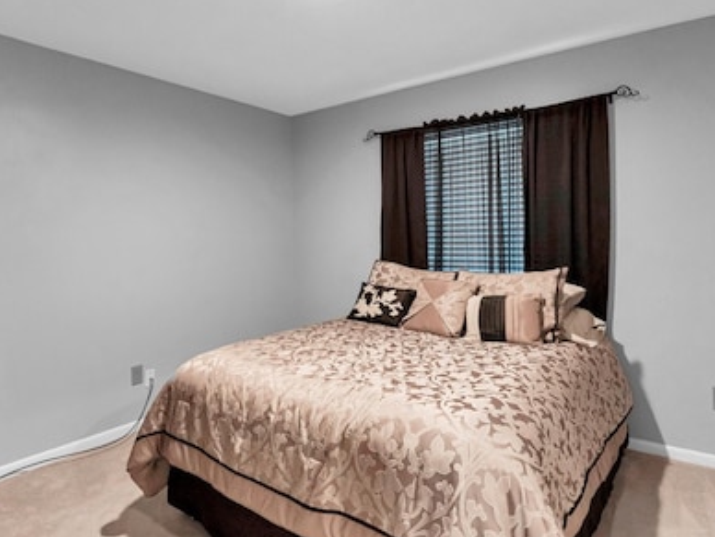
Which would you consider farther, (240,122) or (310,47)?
(240,122)

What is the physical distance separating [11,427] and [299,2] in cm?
269

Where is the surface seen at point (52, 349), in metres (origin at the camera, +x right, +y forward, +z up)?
(-1.77, 2.82, -0.46)

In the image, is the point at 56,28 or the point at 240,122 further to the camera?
the point at 240,122

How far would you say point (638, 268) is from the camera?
298cm

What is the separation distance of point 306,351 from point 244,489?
673 mm

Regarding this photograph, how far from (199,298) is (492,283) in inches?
81.8

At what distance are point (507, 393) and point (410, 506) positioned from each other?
545 millimetres

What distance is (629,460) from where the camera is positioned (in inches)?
115

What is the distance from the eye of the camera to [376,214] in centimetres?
399

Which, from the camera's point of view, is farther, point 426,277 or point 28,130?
point 426,277

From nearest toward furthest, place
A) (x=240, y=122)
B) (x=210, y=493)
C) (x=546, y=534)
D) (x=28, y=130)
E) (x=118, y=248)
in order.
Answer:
(x=546, y=534), (x=210, y=493), (x=28, y=130), (x=118, y=248), (x=240, y=122)

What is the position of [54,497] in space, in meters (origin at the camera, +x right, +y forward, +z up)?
(-1.47, 2.43, -1.09)

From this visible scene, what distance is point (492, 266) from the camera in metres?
3.46

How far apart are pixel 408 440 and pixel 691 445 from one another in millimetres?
2133

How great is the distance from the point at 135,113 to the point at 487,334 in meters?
2.61

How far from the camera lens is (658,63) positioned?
2823 mm

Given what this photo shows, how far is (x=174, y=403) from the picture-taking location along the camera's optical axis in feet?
7.25

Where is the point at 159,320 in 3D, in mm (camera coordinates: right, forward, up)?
(-1378, 3408, -346)

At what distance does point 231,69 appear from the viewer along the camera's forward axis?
3183 mm

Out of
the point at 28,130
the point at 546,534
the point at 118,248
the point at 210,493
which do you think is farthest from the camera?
the point at 118,248

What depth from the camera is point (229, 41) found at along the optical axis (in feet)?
8.96

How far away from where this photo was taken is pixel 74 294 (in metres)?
2.91
